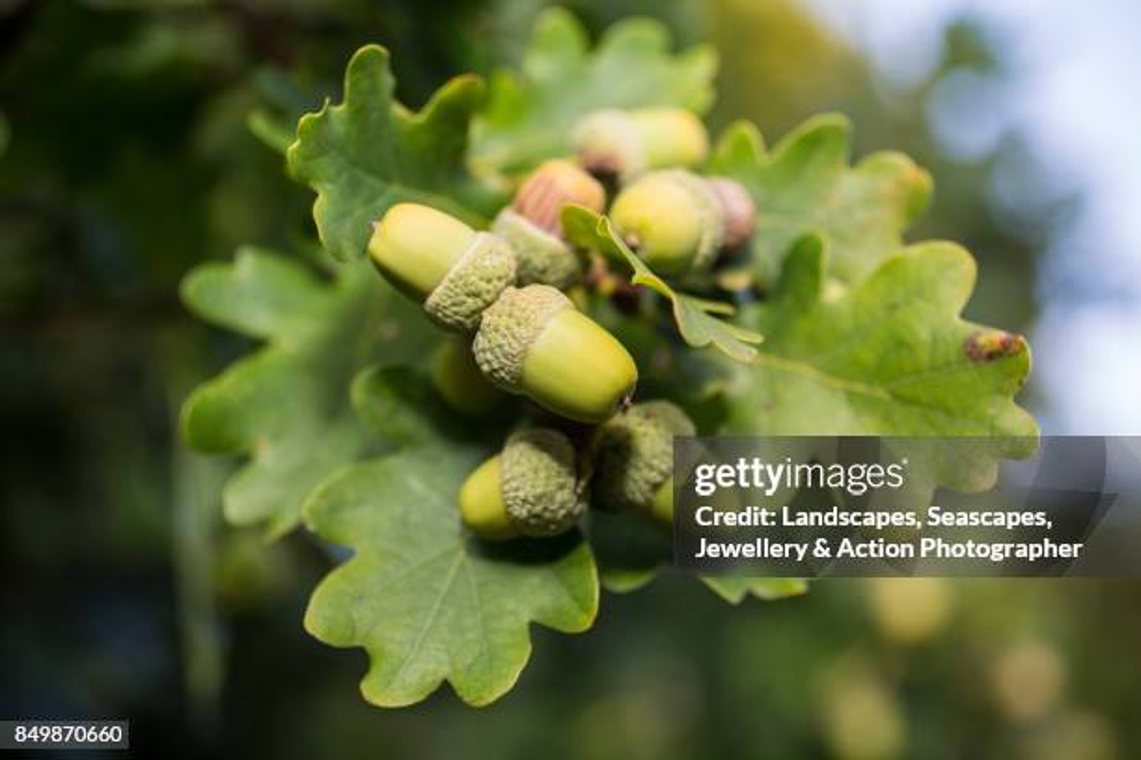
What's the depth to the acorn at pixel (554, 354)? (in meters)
0.269
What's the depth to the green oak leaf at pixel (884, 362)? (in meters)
0.313
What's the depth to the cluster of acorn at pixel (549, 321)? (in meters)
0.271
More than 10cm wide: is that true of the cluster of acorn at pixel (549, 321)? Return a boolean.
false
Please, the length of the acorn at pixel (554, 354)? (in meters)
0.026
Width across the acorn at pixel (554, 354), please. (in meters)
0.016
